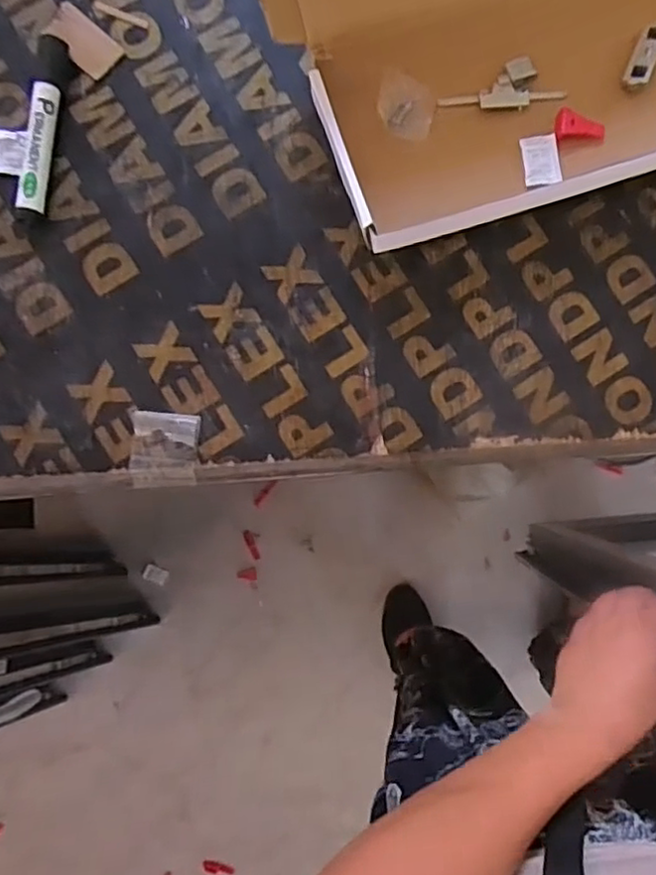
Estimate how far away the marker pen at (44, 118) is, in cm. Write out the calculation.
Opposite edges: (60, 39), (32, 223)
True size across the line of sight ≈ 12.9 cm
Size in the image = √((60 − 32)² + (223 − 39)²) = 186 px
Focal length ≈ 650 px
Distance from the camera = focal length × true size ÷ size in the image = 650 × 12.9 ÷ 186 = 45.1 cm
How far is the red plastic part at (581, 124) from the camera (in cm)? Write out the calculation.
Opposite edges: (553, 128), (604, 128)
True size across the line of sight ≈ 3.7 cm
Size in the image = 604 − 553 = 51 px
Distance from the camera = focal length × true size ÷ size in the image = 650 × 3.7 ÷ 51 = 47.2 cm
